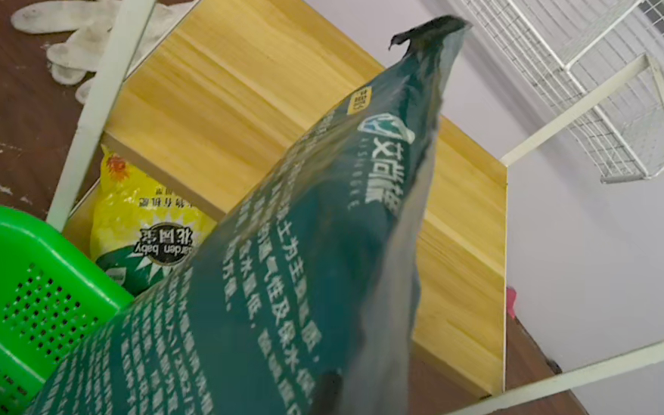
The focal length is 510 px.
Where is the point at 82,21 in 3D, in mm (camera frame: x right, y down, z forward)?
(-249, -175, 492)

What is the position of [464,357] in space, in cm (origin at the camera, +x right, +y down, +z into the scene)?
(8.6, 8.6, 34.2)

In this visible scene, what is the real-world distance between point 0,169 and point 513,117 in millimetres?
528

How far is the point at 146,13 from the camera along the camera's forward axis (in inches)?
7.77

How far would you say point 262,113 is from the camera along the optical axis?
0.323 m

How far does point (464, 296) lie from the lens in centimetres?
36.6

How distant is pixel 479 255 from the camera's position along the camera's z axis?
1.293ft

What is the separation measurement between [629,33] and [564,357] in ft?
1.360

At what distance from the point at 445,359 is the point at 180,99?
21.8cm

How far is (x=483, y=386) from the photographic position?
13.46 inches

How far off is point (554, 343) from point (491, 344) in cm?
40.9

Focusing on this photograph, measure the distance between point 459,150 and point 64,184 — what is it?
30.1 centimetres

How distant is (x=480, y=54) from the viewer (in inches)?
23.28

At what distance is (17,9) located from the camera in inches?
18.69

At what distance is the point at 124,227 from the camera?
405mm

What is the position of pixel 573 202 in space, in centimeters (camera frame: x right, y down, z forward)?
(29.1, -0.9, 61.0)

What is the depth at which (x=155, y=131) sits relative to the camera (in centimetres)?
27.3
